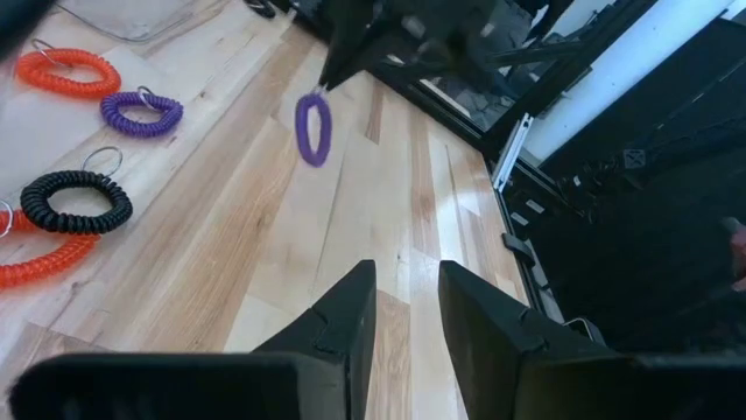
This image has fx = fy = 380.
- Express, in the camera's frame, the shift needed to bring the purple keychain at <120, 99> to the location of the orange keychain at <35, 65>: left/right, up/down, forward/back. Report lengths in cm. Use signs: + is right and down and forward.
= (-4.0, -1.5, -2.4)
- If the gripper picked up the black coil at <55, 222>, would it bring it closer to the camera or farther from the camera to place it at the purple keychain at <120, 99>?
= farther
- which way do i move the gripper sideways to get away from the black coil?
= right
- To get the orange keychain at <35, 65> onto the black coil, is the required image direction down or up?
= down
